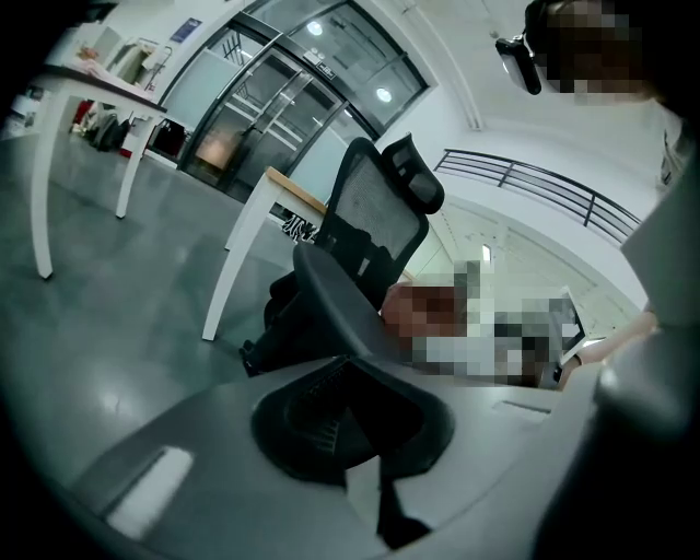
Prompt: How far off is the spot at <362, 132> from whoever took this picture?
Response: about 2368 millimetres

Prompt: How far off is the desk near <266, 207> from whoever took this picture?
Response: about 420 millimetres

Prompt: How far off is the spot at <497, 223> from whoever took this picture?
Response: about 2321 millimetres

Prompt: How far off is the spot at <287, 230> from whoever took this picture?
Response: about 2589 millimetres

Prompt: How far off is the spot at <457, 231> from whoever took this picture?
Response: about 3873 millimetres

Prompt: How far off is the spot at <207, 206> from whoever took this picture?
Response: about 1428 millimetres

